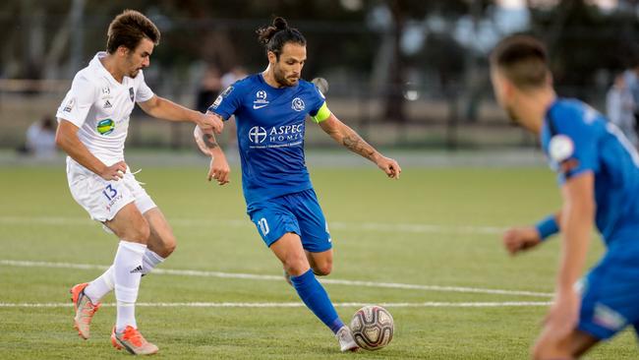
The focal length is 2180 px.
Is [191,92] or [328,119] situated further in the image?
[191,92]

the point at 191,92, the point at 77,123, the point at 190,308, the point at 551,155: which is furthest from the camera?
the point at 191,92

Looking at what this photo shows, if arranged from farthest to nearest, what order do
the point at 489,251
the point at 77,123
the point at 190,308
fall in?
the point at 489,251, the point at 190,308, the point at 77,123

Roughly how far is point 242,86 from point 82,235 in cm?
1180

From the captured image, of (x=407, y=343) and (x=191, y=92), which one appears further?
(x=191, y=92)

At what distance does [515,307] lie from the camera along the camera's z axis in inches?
715

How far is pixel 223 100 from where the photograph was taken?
51.4 ft

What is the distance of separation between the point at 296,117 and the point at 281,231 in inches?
46.8

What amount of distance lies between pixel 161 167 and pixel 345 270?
113ft

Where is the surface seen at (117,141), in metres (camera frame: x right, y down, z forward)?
(-1.41, -0.27, 15.18)

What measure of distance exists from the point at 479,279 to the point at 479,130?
5578 centimetres

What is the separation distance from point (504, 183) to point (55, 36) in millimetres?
33471

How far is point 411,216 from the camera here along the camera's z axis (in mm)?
33312

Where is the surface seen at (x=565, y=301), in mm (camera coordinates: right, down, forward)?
(993, 489, 8789)

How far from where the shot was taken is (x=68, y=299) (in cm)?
1820

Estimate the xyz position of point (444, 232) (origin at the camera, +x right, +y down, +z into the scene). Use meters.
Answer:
(1.67, 0.70, 29.12)

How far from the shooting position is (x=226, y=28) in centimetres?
7606

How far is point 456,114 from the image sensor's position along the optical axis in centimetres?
7206

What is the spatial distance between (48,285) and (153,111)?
13.1 feet

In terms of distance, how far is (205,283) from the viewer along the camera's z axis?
20.3m

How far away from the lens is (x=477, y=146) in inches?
2884

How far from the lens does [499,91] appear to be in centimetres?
967
